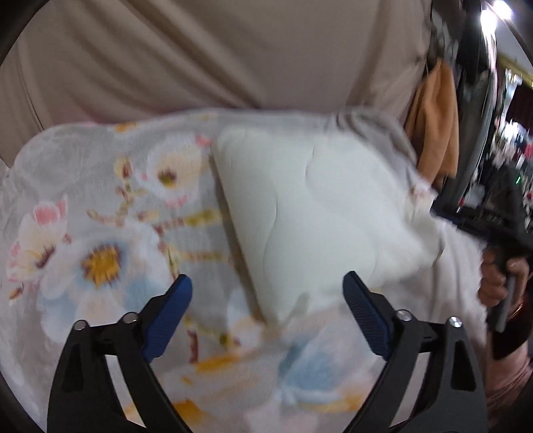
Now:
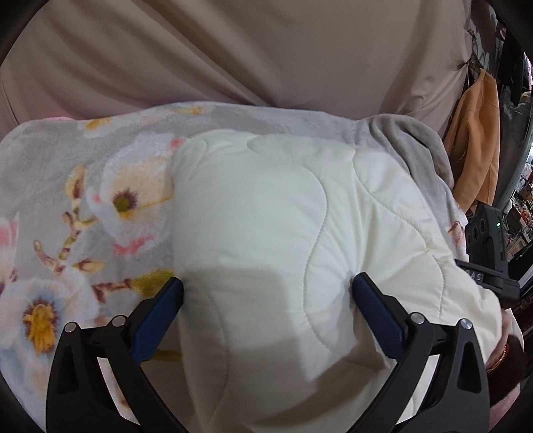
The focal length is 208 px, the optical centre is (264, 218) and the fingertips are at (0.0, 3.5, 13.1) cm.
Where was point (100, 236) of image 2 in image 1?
[151, 198]
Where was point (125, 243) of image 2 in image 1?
[173, 200]
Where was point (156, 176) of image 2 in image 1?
[189, 159]
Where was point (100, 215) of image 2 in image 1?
[149, 186]
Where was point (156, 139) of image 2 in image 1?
[183, 136]
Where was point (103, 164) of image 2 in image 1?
[145, 153]
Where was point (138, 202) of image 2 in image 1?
[178, 175]
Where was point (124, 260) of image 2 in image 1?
[174, 210]
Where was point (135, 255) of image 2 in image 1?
[183, 206]
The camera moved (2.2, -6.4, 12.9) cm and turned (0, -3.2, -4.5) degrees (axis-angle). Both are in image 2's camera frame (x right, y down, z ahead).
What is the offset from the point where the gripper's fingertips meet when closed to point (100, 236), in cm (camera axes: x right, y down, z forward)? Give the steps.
Same point in image 1: (151, 198)
Lens distortion: too large to triangulate
Depth by eye ≈ 17.2 cm
Right of the camera ≈ -17.9 cm
Down from the camera ≈ 1.9 cm
Offset = (right, down, depth) - fingertips = (-17.9, 1.9, 17.2) - (0.0, 3.5, 13.1) = (-17.9, -1.6, 4.1) cm
If I closed now, would that point be between the fingertips? no
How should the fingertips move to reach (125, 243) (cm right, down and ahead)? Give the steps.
Same point in image 1: (173, 200)
Lens distortion: too large to triangulate
Depth by eye ≈ 17.7 cm
Right of the camera ≈ -14.3 cm
Down from the camera ≈ 2.6 cm
Offset = (right, down, depth) - fingertips = (-14.3, 2.6, 17.7) - (0.0, 3.5, 13.1) = (-14.3, -0.9, 4.6) cm
If I closed now, would that point be between the fingertips? no
